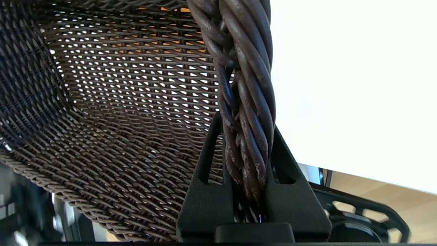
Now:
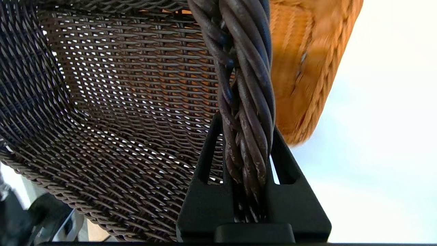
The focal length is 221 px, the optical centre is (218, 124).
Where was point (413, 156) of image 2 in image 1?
[335, 69]
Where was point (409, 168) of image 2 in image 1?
[335, 80]
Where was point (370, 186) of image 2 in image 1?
[311, 103]
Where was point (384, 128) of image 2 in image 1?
[310, 53]
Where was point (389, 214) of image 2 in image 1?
[330, 123]
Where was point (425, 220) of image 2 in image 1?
[355, 120]
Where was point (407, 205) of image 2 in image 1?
[340, 111]
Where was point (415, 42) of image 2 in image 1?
out of view
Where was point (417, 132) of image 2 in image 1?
[333, 49]
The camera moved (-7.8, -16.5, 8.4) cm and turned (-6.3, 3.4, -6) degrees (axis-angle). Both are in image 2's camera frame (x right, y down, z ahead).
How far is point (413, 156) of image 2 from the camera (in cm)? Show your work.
Same point in image 1: (335, 69)
Lens distortion: small
Corrected for the turn = (335, 69) rotated by (6.3, -3.4, 6) degrees = (328, 57)
Parallax in y = 57 − 156 = -99 px
Pixels from centre = 57 − 124 = -67 px
Depth = (focal length × move down − pixels from centre × move ahead) / parallax = (221 × (-16.5) − (-67) × 8.4) / (-99) = (-3646.5 − (-562.8)) / (-99) = -3083.7 / (-99) = 31.1 cm
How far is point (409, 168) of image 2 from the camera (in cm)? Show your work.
Same point in image 1: (335, 80)
Lens distortion: small
Corrected for the turn = (335, 80) rotated by (6.3, -3.4, 6) degrees = (327, 68)
Parallax in y = 68 − 168 = -100 px
Pixels from centre = 68 − 124 = -56 px
Depth = (focal length × move down − pixels from centre × move ahead) / parallax = (221 × (-16.5) − (-56) × 8.4) / (-100) = (-3646.5 − (-470.4)) / (-100) = -3176.1 / (-100) = 31.8 cm
